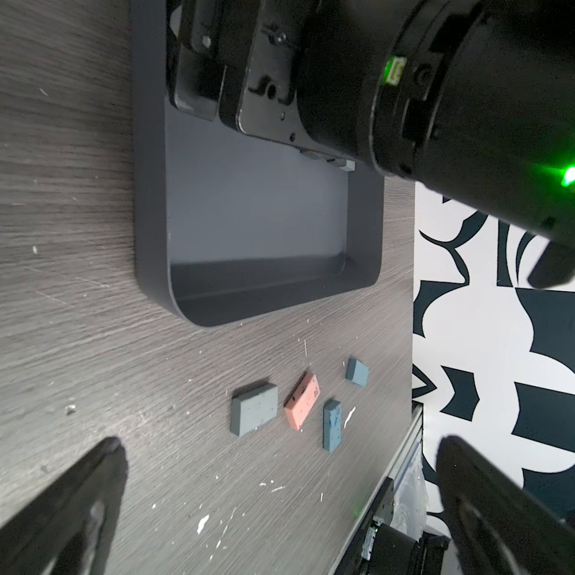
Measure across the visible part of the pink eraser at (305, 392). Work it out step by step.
True span ≈ 4.9 cm
Edges: (289, 423), (315, 375)
Span in the image = √((315 − 289)² + (423 − 375)²) = 55 px
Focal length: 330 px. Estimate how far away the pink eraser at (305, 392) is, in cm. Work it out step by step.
Depth = focal length × true span / span in the image = 330 × 4.9 / 55 = 29.4 cm
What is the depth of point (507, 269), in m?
0.59
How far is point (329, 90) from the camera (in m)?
0.11
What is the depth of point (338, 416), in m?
0.37
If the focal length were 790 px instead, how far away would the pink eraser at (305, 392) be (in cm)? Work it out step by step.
Depth = focal length × true span / span in the image = 790 × 4.9 / 55 = 70.4 cm
